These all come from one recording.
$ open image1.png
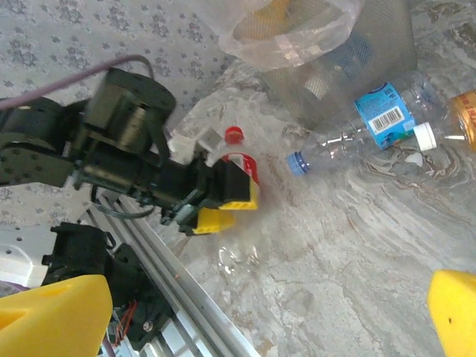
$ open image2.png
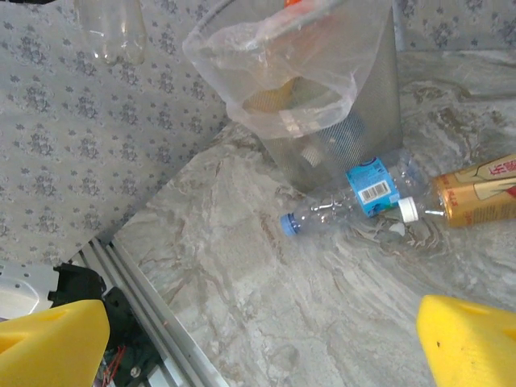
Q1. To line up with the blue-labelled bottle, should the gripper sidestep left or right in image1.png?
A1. Right.

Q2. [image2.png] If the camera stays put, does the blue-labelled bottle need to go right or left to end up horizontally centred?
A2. Left.

